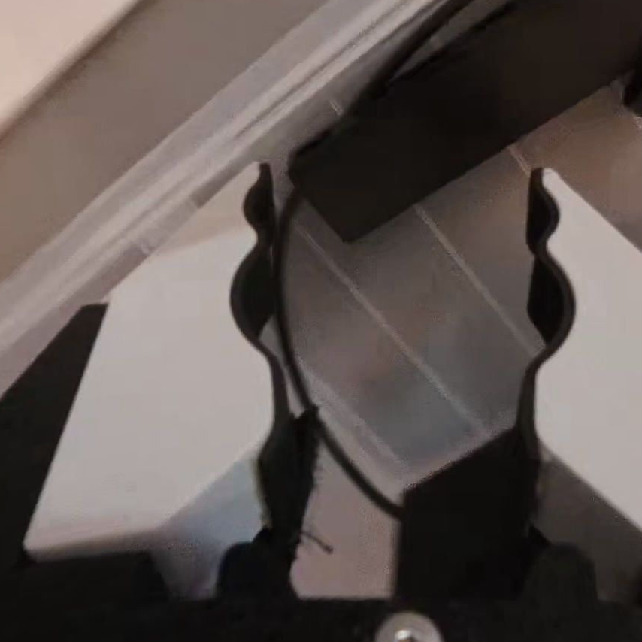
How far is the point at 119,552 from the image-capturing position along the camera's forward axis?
6.8 cm

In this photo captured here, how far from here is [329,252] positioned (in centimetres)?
19.9

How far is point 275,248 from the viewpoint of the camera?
189mm

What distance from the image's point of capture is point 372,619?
0.056 m

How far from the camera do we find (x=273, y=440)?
0.249ft

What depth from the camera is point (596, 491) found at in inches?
2.59
